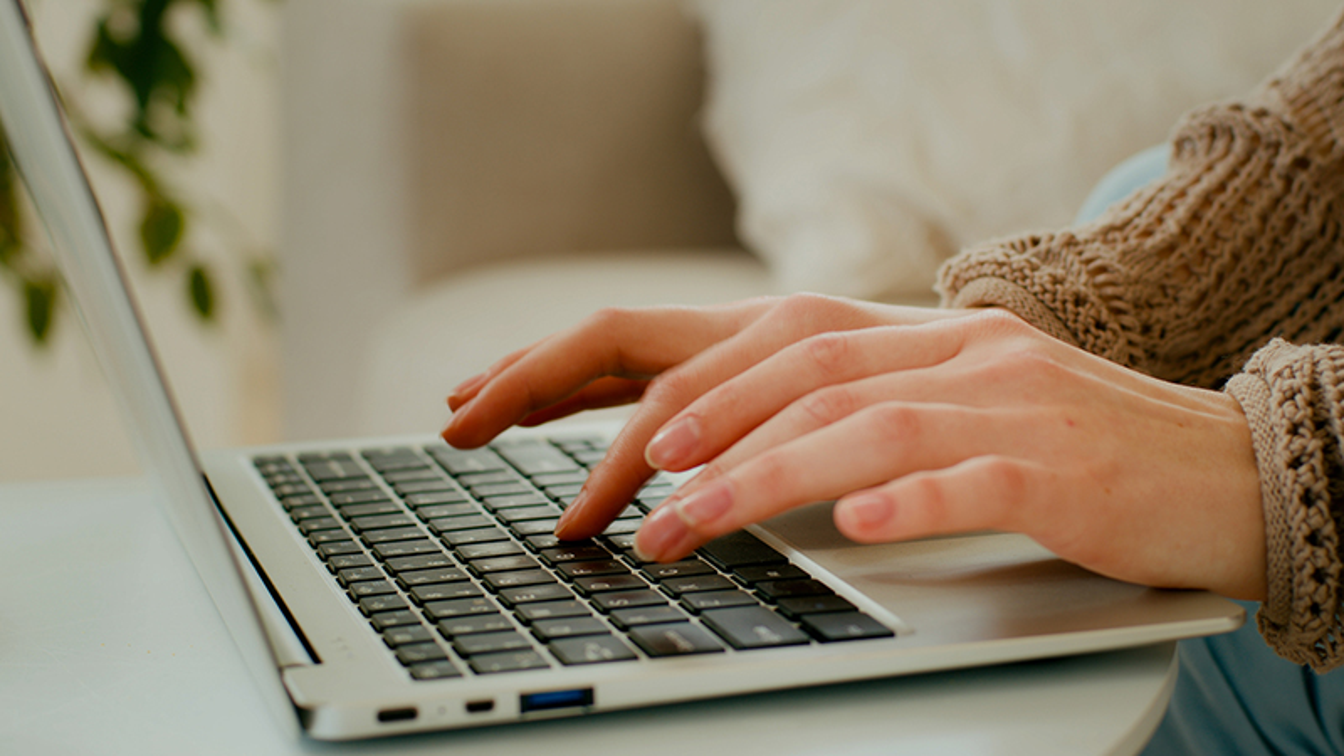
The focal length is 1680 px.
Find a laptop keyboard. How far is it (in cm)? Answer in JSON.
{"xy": [521, 578], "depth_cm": 35.9}
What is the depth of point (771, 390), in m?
0.38
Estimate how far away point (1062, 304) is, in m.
0.46
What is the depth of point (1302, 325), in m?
0.51
